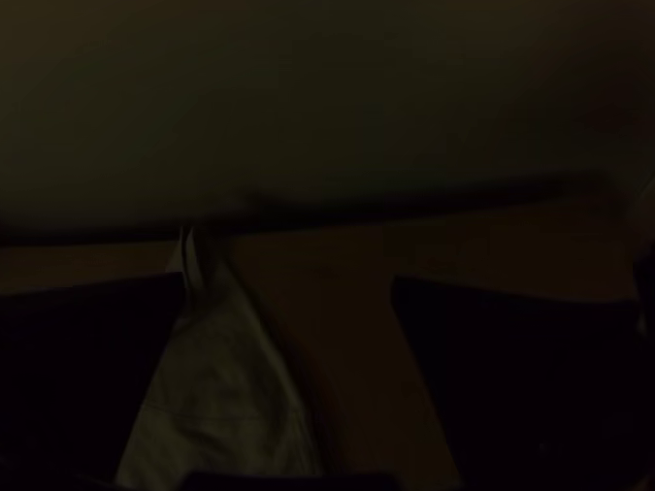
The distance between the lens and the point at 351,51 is 163 mm.
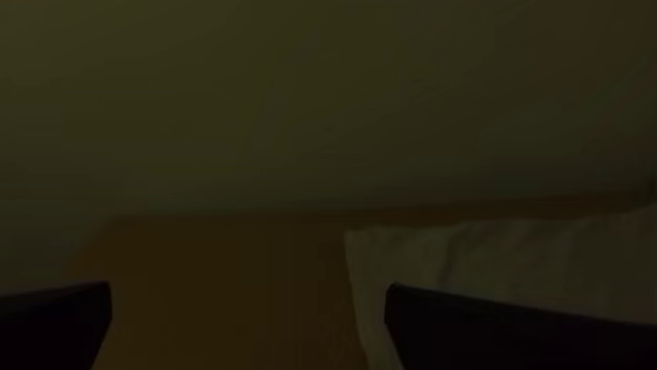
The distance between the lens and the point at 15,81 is 507 mm.
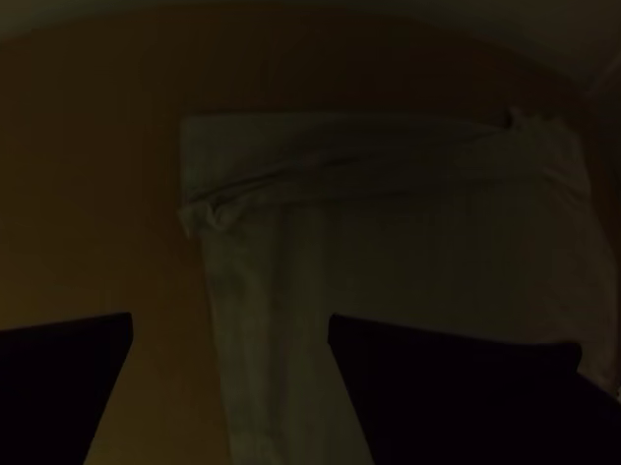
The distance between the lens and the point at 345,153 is 304 mm.
